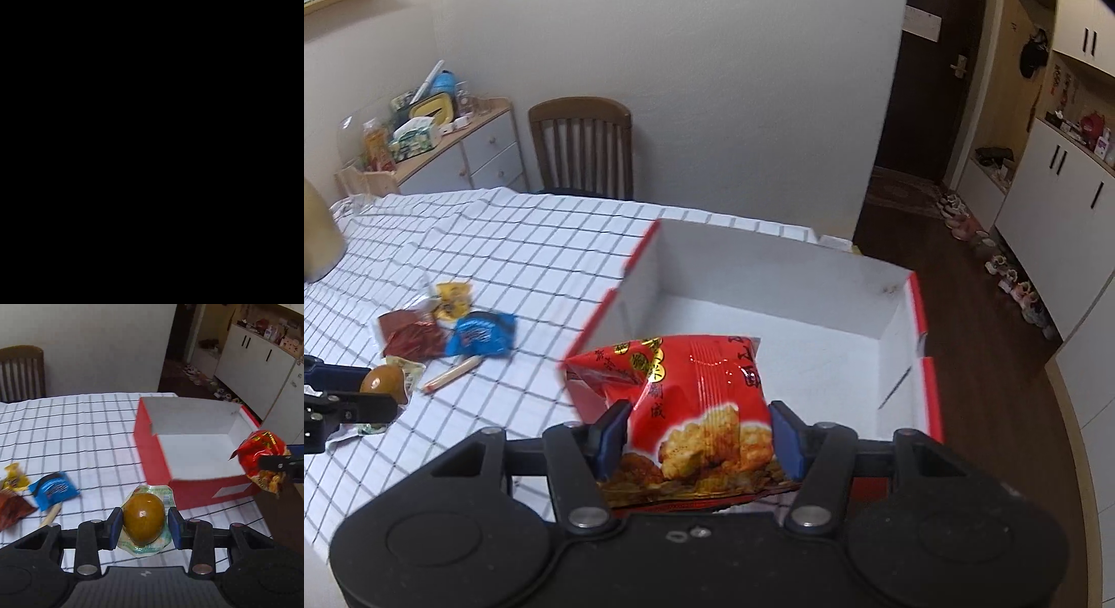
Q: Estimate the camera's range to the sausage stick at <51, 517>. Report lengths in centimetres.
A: Close to 28.2 cm.
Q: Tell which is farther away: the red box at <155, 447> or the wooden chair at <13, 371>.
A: I'd go with the wooden chair.
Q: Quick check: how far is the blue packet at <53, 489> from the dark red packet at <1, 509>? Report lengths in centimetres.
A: Best guess: 9.4 cm.
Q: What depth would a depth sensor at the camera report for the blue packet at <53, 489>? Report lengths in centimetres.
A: Somewhere near 28.8 cm.
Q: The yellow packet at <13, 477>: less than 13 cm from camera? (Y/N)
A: N
